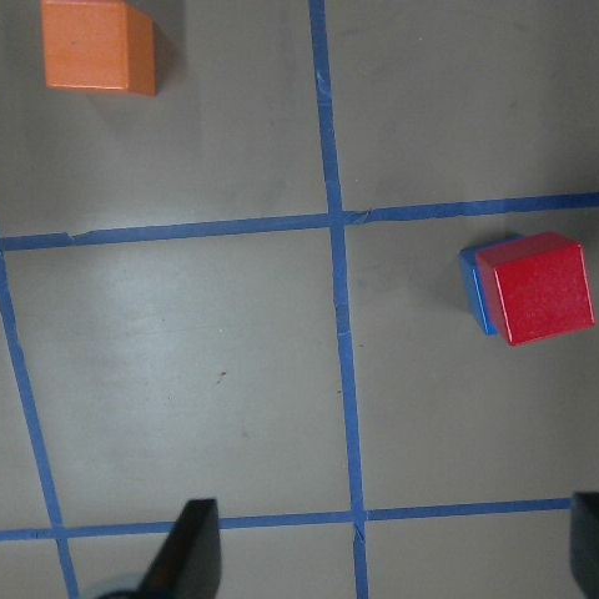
Question: Tell me how much farther the gripper must advance to line up with the red block at pixel column 535, row 286. Measure in cm. Tell me briefly.
Answer: It's 17.2 cm.

Question: How far left/right must the TCP travel to sit in line with the red block at pixel column 535, row 286, in cm? Tell me briefly.
Answer: It's 9.3 cm right.

Question: Should the arm shift up or down, in the image from its camera, to be aimed at the red block at pixel column 535, row 286? Tell me briefly.
Answer: Camera frame says up.

